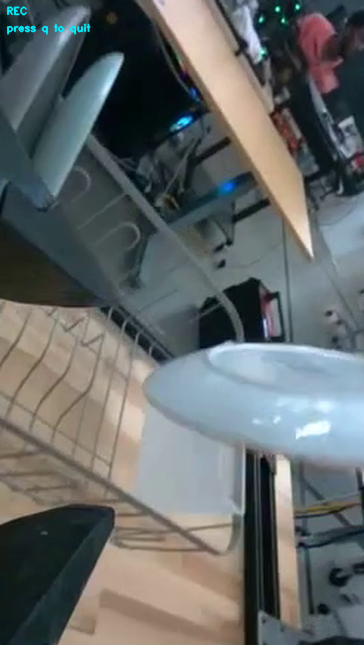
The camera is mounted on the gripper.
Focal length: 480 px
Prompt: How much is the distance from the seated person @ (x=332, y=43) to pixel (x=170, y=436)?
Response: Approximately 303.4 cm.

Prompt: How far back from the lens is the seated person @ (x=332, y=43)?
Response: Approximately 284.8 cm.

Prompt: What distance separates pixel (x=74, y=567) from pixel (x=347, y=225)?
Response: Approximately 530.4 cm.

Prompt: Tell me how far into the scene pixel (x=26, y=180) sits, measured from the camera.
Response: Approximately 6.7 cm.

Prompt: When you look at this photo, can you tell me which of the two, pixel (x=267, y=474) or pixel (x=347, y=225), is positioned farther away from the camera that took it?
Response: Pixel (x=347, y=225).

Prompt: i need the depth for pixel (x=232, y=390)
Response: Approximately 21.8 cm.

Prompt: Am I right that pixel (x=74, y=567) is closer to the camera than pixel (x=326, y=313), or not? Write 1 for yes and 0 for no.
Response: 1

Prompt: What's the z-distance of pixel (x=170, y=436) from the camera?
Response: Approximately 48.4 cm.

